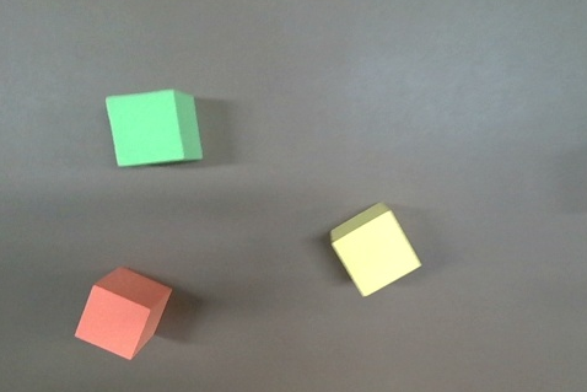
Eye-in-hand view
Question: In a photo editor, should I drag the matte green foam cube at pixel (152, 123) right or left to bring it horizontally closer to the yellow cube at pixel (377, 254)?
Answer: right

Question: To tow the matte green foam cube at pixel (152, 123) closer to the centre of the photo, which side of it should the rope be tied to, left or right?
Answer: right

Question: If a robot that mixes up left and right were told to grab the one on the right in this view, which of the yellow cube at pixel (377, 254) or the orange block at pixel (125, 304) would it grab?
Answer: the orange block

